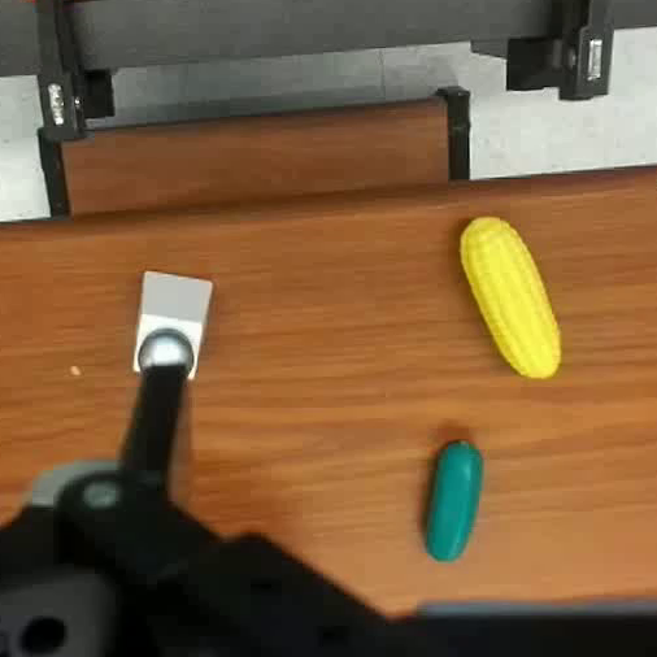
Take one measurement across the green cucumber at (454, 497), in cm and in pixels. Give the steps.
Actual size ≈ 7.1 cm
Opposite edges: (443, 562), (464, 440)
Size in the image = √((464 - 443)² + (562 - 440)²) = 124 px
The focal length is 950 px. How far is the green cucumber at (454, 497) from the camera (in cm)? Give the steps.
Depth = focal length × actual size / size in the image = 950 × 7.1 / 124 = 54.4 cm
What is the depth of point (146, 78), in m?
1.17
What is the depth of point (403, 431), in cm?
52.6
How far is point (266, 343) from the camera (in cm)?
50.5
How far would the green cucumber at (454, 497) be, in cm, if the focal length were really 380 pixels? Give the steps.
Depth = focal length × actual size / size in the image = 380 × 7.1 / 124 = 21.8 cm
